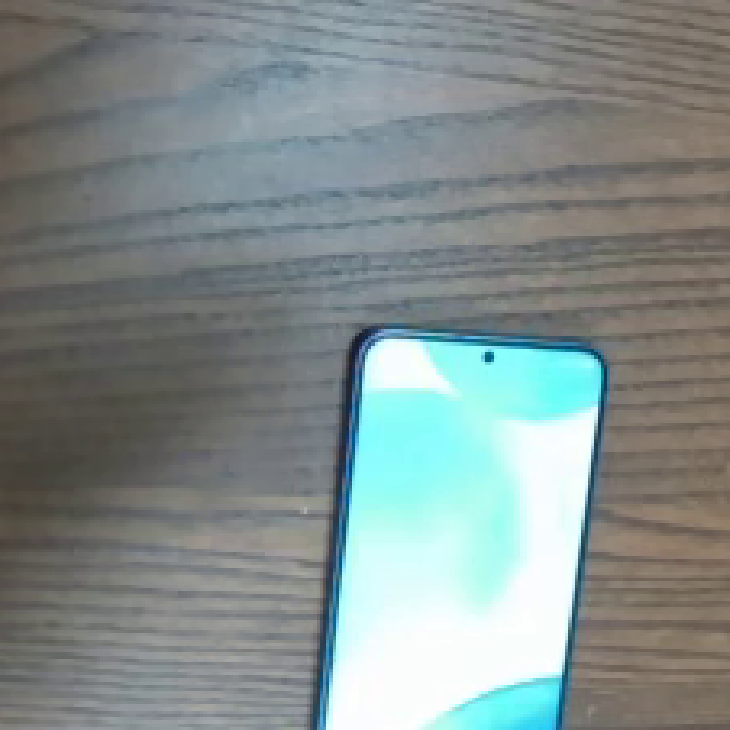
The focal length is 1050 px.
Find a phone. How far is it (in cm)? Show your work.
Position in the image: (473, 408)
Opposite edges: (333, 589), (574, 614)
Size in pixels = √((574 - 333)² + (614 - 589)²) = 242 px
True size ≈ 7.4 cm
Distance = focal length × true size / size in pixels = 1050 × 7.4 / 242 = 32.1 cm
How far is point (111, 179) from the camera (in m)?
0.272
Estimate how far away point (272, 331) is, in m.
0.288
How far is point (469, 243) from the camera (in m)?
0.300
